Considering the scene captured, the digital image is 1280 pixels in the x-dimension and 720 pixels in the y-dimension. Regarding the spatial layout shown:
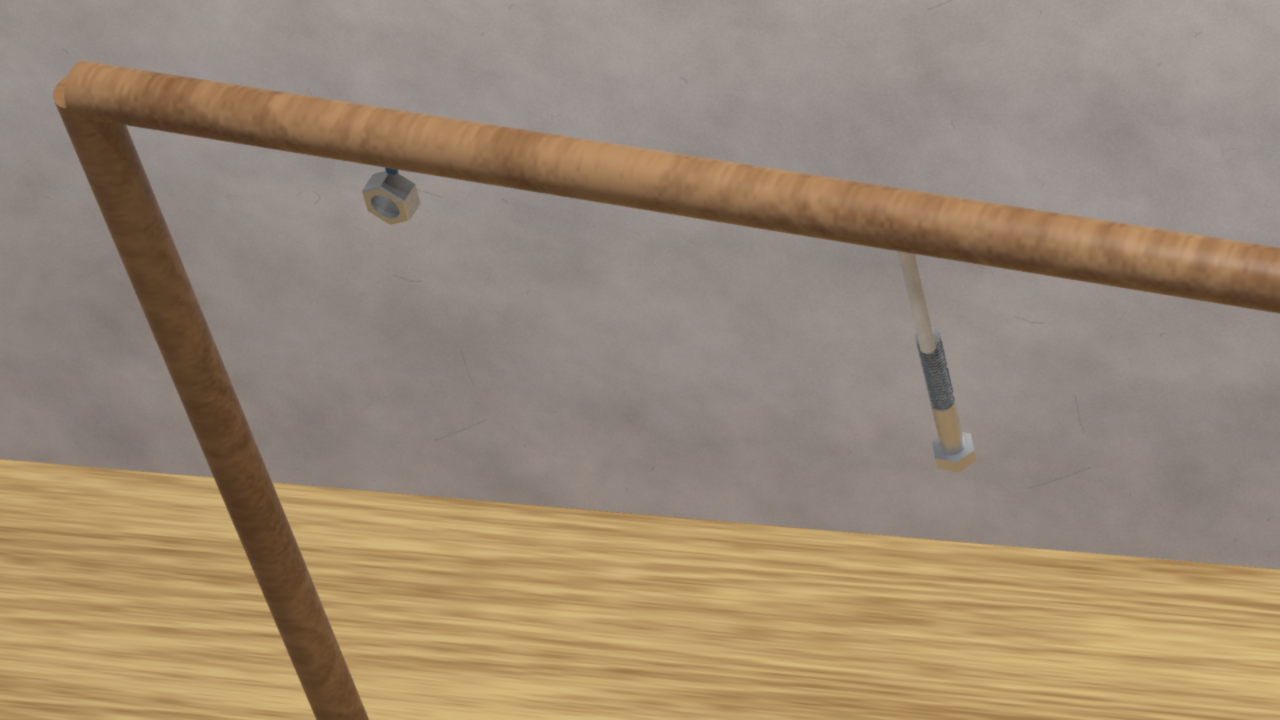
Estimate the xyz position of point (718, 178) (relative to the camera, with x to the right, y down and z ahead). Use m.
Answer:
(0.015, -0.034, 0.759)

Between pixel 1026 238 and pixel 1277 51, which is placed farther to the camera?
pixel 1277 51

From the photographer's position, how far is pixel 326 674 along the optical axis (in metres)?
0.949

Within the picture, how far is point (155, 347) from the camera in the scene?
1.566m

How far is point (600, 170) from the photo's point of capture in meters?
0.768

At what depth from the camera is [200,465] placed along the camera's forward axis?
5.298ft

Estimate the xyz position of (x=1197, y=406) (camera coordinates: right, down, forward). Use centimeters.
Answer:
(19.4, 1.6, 142.0)

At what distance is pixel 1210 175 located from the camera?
1334 millimetres

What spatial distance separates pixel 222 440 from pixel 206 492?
16.32 inches

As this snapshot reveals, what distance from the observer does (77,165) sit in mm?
1497

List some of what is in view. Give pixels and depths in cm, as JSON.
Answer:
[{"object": "bolt", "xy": [945, 411], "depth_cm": 78.5}]

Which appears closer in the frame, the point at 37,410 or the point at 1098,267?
the point at 1098,267

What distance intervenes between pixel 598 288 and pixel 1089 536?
20.2 cm

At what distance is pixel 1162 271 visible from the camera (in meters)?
0.722

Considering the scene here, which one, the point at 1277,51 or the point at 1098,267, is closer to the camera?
the point at 1098,267

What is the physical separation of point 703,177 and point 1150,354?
0.668m

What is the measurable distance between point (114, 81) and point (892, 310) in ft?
2.113

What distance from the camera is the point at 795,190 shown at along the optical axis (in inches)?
29.60
